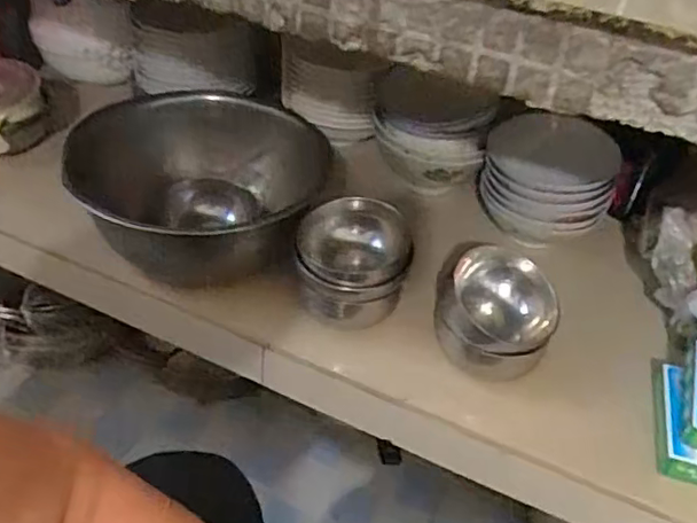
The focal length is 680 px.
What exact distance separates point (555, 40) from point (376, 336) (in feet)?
1.213

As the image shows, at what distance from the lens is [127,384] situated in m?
1.038

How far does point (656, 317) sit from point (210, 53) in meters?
0.674

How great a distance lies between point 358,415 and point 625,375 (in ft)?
1.242

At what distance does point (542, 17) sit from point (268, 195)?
51.2cm

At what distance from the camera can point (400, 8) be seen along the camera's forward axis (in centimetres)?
46.3

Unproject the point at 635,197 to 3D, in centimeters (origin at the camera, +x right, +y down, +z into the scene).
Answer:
(38.0, -8.4, 90.0)

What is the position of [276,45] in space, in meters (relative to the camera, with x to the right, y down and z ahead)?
(-0.091, -0.276, 0.871)

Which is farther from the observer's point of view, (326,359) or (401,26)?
(326,359)

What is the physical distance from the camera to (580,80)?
1.430 feet

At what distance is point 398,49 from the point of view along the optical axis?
478 millimetres

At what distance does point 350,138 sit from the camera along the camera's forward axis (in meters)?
0.988

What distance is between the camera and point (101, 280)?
30.30 inches

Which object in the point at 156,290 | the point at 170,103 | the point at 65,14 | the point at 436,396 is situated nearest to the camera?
the point at 436,396

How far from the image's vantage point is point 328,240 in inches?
27.92

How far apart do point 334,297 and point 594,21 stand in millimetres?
359

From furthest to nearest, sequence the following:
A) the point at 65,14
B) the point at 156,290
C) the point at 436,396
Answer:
the point at 65,14 → the point at 156,290 → the point at 436,396

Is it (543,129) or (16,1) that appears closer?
(543,129)

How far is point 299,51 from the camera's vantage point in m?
0.863

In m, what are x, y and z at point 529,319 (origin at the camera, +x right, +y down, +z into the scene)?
(0.173, 0.056, 0.653)

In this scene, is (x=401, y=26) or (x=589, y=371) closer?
(x=401, y=26)

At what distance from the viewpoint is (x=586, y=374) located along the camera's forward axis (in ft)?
2.879

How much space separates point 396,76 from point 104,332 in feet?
1.837
